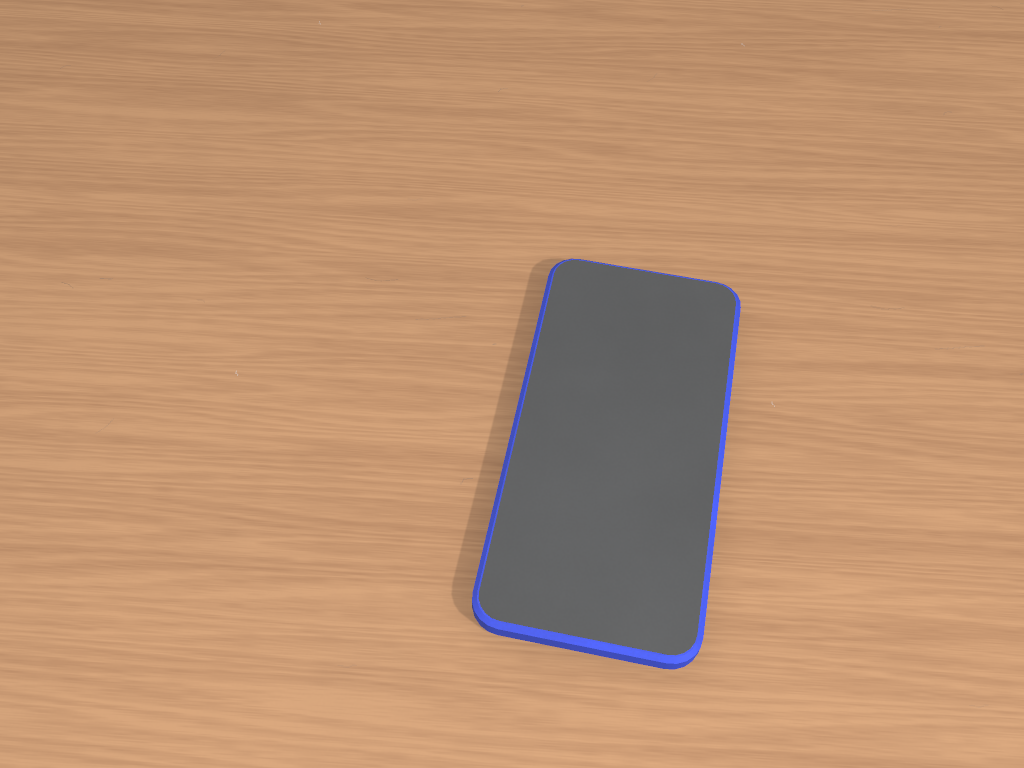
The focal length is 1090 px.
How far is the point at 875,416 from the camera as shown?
0.369 metres

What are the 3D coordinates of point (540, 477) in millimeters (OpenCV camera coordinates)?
(9, 30, 345)

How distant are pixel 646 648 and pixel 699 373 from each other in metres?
0.099

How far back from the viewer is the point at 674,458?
1.146 feet

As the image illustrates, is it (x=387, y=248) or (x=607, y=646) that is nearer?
(x=607, y=646)

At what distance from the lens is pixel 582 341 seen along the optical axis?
374 mm

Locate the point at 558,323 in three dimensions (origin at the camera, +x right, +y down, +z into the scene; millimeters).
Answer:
(16, -21, 378)

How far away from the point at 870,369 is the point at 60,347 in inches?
11.09

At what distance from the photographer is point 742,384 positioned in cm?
37.5

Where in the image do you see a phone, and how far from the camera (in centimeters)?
[614, 467], 34.7 centimeters

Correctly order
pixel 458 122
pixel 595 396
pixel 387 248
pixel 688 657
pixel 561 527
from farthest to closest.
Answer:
pixel 458 122
pixel 387 248
pixel 595 396
pixel 561 527
pixel 688 657

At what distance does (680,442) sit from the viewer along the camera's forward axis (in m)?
0.352

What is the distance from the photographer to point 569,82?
17.96 inches

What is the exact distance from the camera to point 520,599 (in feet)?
1.057

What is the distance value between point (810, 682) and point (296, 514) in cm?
16.4

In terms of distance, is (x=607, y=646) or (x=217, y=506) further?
(x=217, y=506)

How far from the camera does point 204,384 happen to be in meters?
0.372

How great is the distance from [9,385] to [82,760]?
0.134 meters
